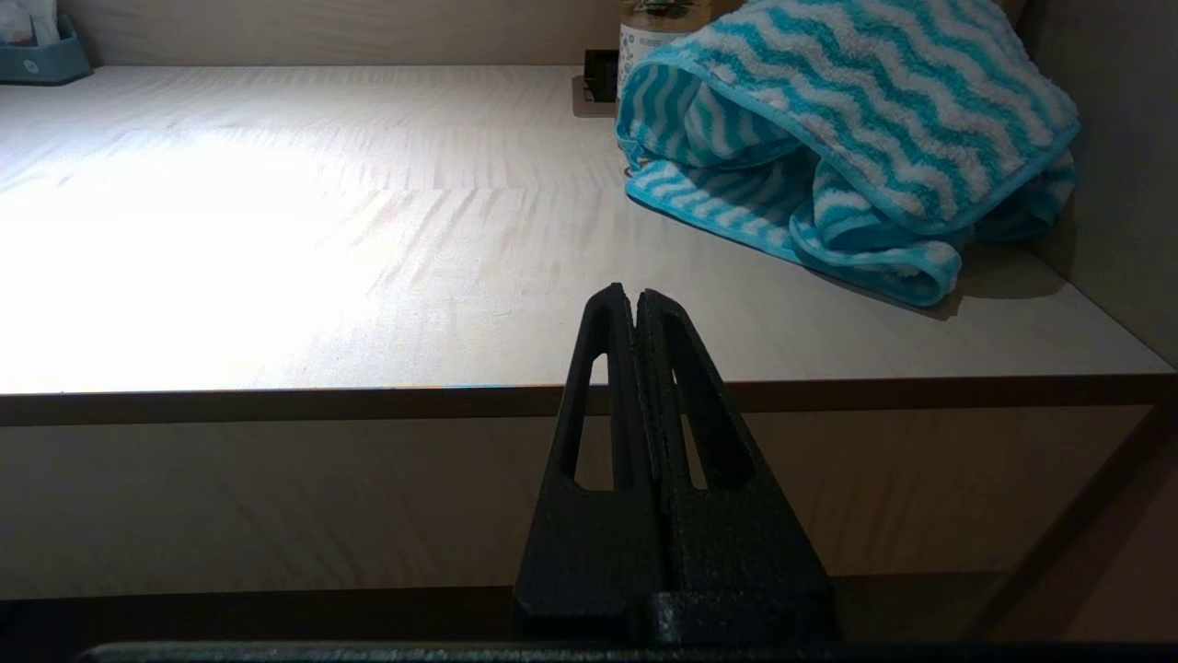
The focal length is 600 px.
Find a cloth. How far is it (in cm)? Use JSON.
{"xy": [848, 130], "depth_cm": 31.0}
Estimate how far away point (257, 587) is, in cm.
34.9
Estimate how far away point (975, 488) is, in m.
0.311
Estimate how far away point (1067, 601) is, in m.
0.361
